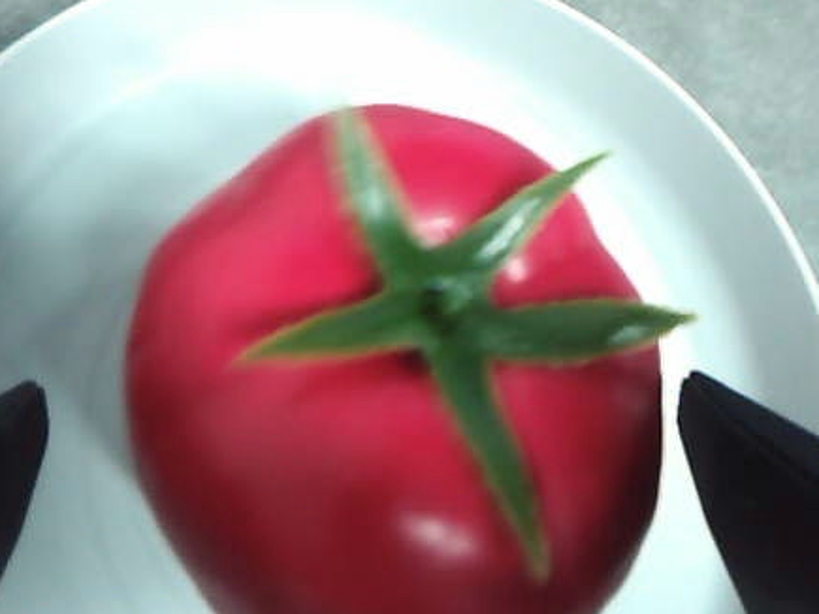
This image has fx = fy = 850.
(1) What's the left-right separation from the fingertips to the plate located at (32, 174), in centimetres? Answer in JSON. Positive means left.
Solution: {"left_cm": 6.4}
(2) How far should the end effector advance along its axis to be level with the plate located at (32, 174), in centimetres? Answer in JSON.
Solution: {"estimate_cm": 4.9}
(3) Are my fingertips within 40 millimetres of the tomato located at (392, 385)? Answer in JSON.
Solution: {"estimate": true}
